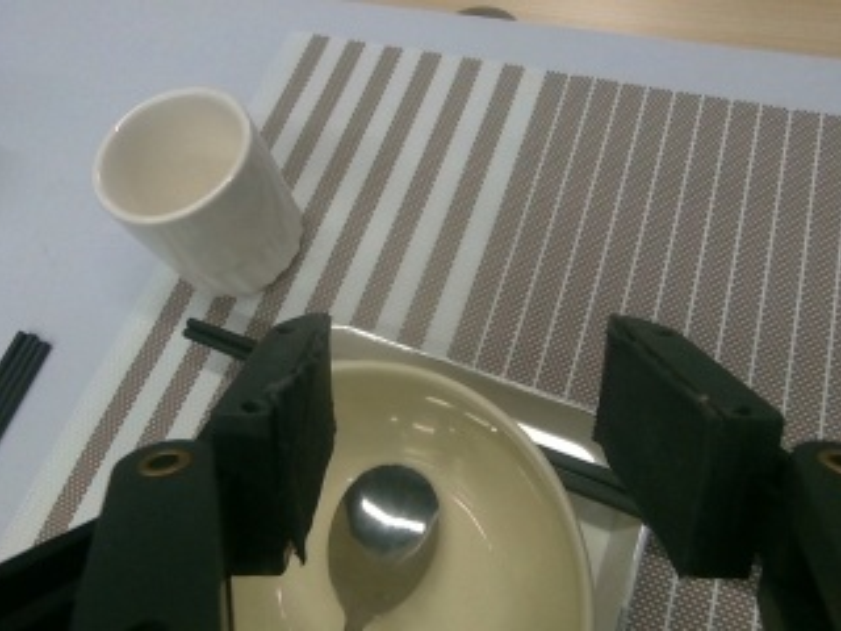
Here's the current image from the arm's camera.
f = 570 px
### Compared with panning left, does panning the camera right carry less or more chance of the white cup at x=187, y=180 blocking the middle of the view?
Options: more | less
less

### To drop the white cup out of the shot soonest, which way should the camera pan, right or left?
Options: left | right
right

